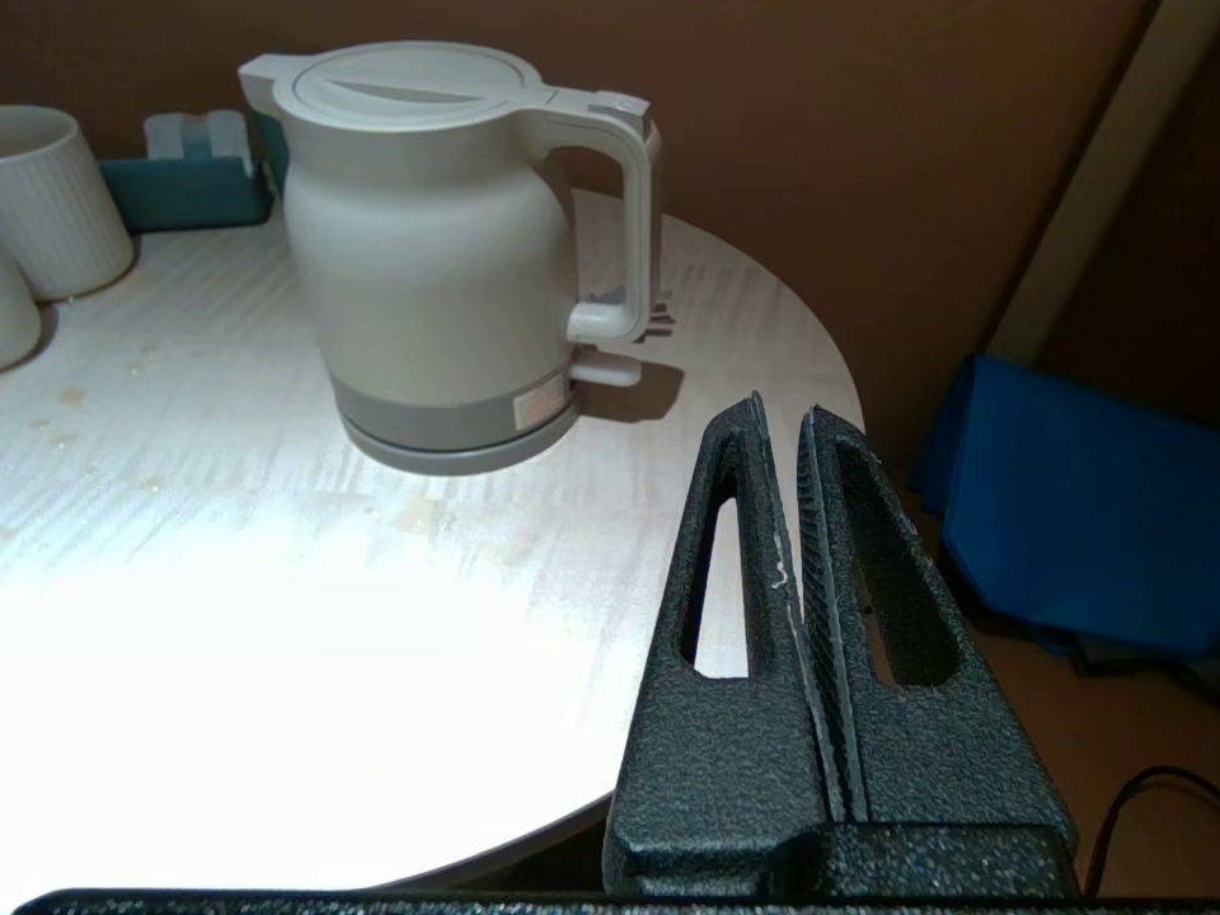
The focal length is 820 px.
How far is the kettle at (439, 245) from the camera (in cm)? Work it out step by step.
Actual span ≈ 16.6 cm
Opposite edges: (304, 285), (660, 180)
Span in pixels = √((660 - 304)² + (285 - 180)²) = 371 px
Distance from the camera = focal length · actual span / span in pixels = 820 · 16.6 / 371 = 36.7 cm
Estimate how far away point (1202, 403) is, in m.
0.752
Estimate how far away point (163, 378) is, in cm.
45.7
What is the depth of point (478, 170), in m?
0.340
